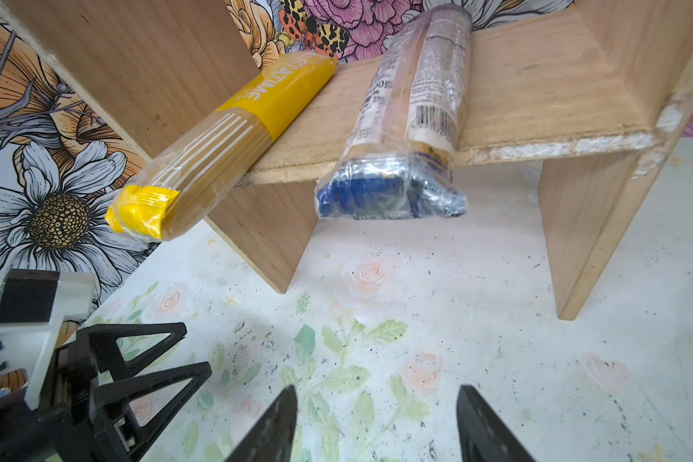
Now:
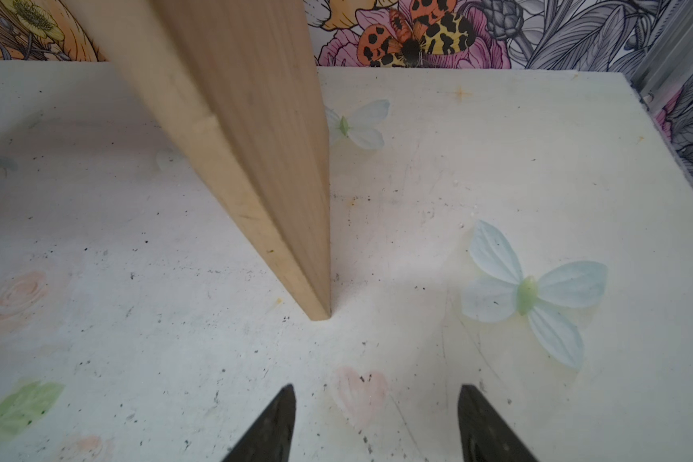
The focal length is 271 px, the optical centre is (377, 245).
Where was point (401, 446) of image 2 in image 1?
[647, 414]
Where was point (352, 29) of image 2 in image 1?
hidden
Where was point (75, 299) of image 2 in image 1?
[400, 280]
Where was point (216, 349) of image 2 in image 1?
[493, 323]
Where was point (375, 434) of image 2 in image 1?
[623, 400]
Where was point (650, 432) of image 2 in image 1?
out of view
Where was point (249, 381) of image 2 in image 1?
[519, 346]
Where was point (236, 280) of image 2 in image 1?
[497, 284]
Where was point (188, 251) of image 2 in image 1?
[460, 262]
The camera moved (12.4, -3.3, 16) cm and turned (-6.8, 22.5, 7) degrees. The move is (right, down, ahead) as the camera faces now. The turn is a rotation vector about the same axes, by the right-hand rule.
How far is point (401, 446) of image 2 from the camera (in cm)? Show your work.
Same point in image 1: (647, 414)
Lens distortion: small, but non-square pixels can throw off triangulation
Depth ≈ 16.2 cm
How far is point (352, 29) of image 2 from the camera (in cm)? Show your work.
Same point in image 1: hidden, so can't triangulate
Depth ≈ 35.3 cm
